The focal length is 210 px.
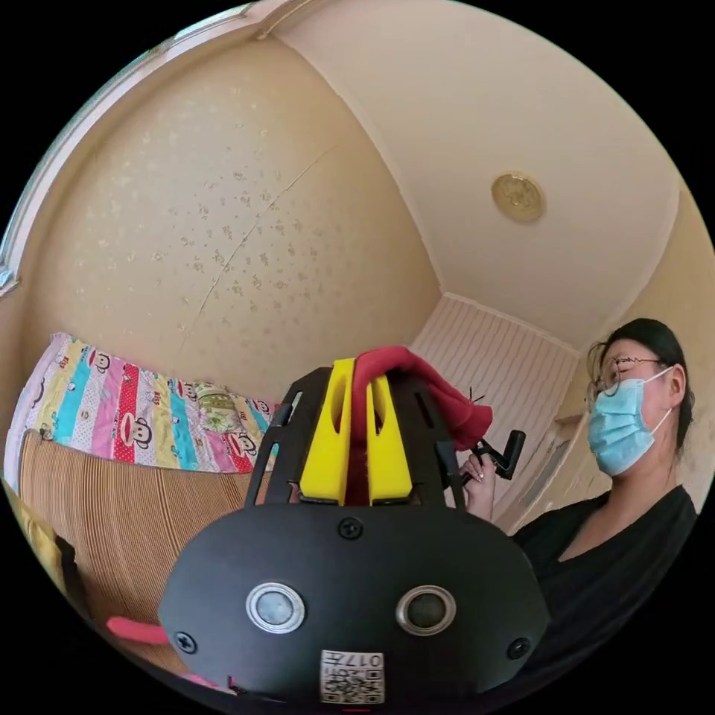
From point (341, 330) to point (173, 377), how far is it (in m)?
1.536

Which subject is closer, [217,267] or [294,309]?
[217,267]

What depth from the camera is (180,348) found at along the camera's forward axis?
1.199 metres

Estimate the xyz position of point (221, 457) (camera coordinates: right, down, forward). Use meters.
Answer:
(-0.826, 0.548, 1.004)

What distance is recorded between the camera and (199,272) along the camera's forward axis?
3.560 ft

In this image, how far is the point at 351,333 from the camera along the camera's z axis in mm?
2077

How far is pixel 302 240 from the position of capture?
1.417m

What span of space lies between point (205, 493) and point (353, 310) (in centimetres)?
182.1

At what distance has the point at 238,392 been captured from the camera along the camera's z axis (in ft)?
5.336

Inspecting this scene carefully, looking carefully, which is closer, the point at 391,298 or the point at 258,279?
the point at 258,279

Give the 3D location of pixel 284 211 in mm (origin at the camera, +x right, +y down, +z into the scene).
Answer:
(-562, -1127, 1236)

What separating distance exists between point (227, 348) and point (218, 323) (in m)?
0.214

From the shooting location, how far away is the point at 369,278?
6.321ft

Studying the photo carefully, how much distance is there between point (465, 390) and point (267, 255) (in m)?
2.243

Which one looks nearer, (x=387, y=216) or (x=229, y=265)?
(x=229, y=265)

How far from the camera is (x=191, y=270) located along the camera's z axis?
104.9 cm

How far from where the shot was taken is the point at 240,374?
1.580 metres
